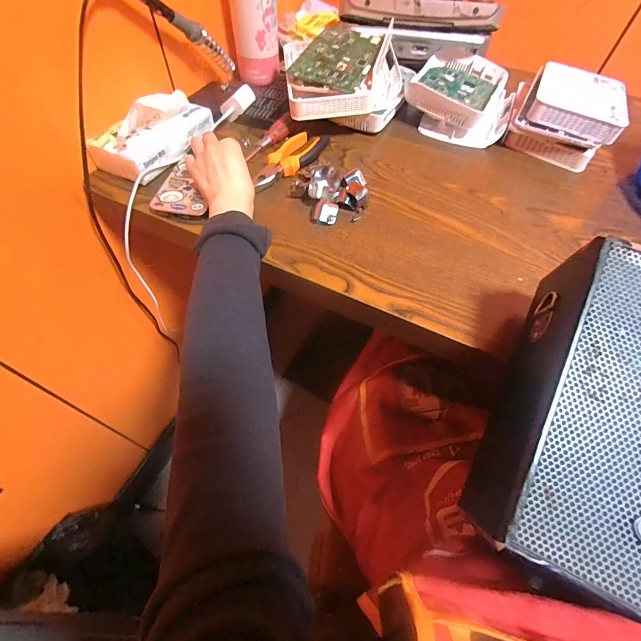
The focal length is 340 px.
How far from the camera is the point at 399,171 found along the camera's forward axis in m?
0.481

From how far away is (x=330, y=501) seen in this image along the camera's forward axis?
0.502 metres

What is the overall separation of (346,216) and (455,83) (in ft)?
1.175

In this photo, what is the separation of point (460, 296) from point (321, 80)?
355mm

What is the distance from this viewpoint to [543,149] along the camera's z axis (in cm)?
50.1

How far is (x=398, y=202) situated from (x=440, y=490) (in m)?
0.346

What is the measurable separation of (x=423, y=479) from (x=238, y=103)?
56.7 cm

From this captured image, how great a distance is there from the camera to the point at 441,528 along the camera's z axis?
1.067 ft

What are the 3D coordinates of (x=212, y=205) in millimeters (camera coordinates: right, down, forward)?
(-121, -129, 379)

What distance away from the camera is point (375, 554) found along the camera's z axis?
0.376 meters

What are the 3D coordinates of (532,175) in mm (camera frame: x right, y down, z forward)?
(305, -208, 488)

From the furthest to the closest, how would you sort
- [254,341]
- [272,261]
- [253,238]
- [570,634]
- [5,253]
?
[5,253] → [272,261] → [253,238] → [254,341] → [570,634]

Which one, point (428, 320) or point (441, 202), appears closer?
point (428, 320)

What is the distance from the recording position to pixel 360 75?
0.477 m

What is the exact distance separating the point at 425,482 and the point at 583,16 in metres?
0.810

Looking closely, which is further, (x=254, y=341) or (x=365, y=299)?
(x=365, y=299)

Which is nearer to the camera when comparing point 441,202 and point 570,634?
point 570,634

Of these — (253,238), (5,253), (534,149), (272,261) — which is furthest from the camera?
(534,149)

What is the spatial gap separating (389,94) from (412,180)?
0.183m

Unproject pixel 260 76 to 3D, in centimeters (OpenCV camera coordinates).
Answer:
(-10.3, -41.9, 58.2)

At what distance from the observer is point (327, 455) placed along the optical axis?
1.749 feet

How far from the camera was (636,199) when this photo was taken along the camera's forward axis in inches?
18.37

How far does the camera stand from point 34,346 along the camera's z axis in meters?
0.476
